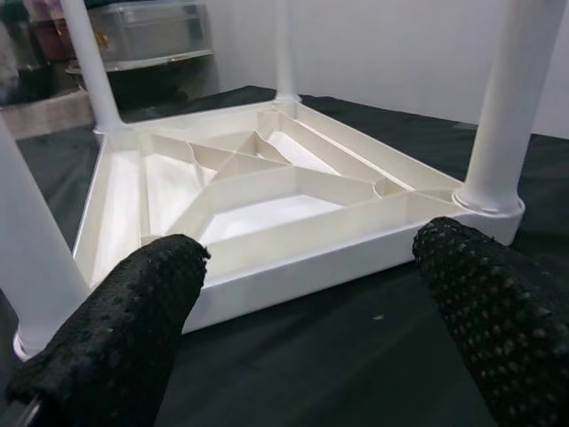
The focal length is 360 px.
At what distance from the camera does point (264, 167) appear? Report lengths in inches. Answer: 14.9
Say the depth of point (38, 52). Report lengths in inches. Answer: 45.5
distance from point (264, 167) to point (429, 282)? Report lengths in inches. Answer: 11.8
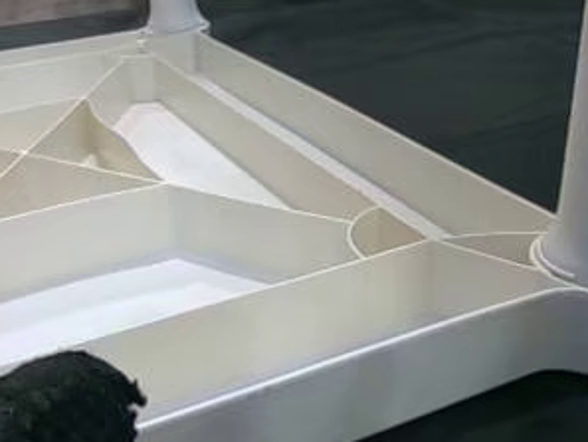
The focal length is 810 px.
At what distance from the camera does point (274, 100) appear? Report lengths in inches. Answer: 21.9
Say the depth of point (470, 119). Report lengths in inches. Answer: 21.5
distance from point (274, 100) to point (153, 217)? Report lengths in inches. Answer: 7.8
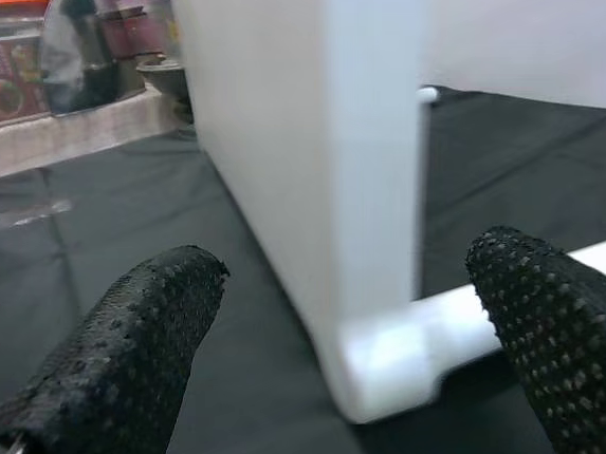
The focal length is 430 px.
At what distance from the camera does point (347, 280) appear? Report lengths in inches. Answer: 6.6
Say the depth of point (551, 137). Report lengths in inches. Answer: 21.1
distance from point (551, 137) to point (347, 280)? Report lengths in inches. Answer: 19.4
